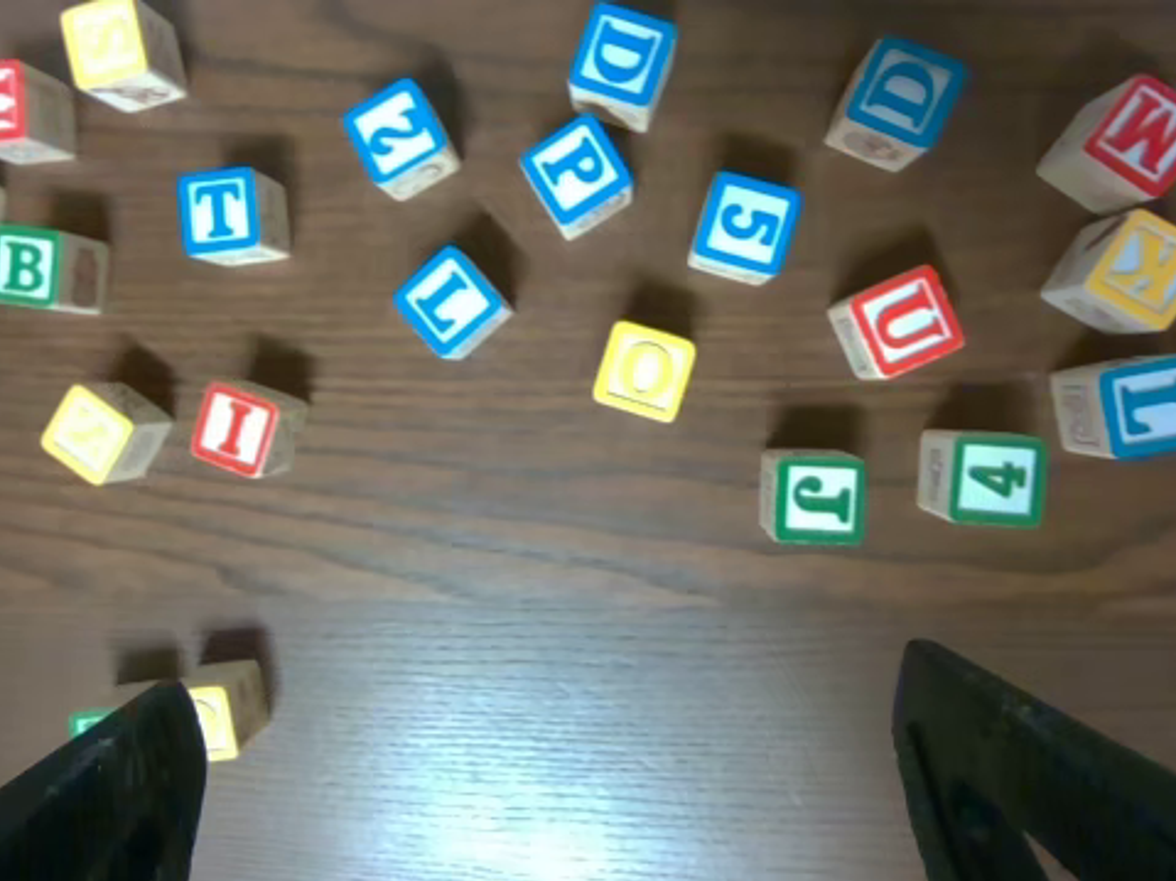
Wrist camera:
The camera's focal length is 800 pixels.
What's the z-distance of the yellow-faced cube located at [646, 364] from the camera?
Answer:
approximately 28 cm
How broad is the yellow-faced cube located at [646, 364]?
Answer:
approximately 3 cm
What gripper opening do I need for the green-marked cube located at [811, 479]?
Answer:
approximately 3 cm
